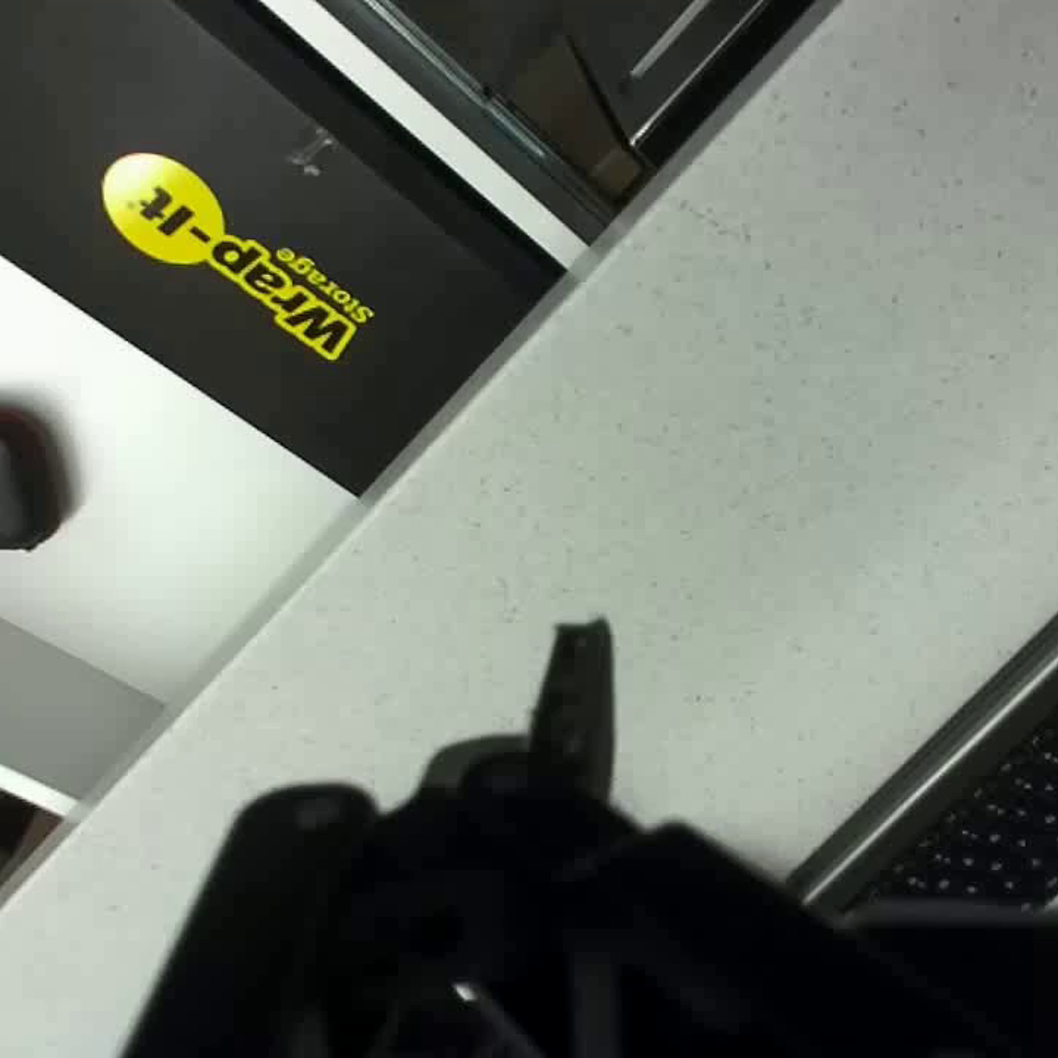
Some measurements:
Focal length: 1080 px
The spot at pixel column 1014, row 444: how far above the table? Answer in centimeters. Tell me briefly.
The spot at pixel column 1014, row 444 is 0.0 cm above the table.
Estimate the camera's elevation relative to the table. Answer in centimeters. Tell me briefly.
The camera is 36.9 cm above the table.
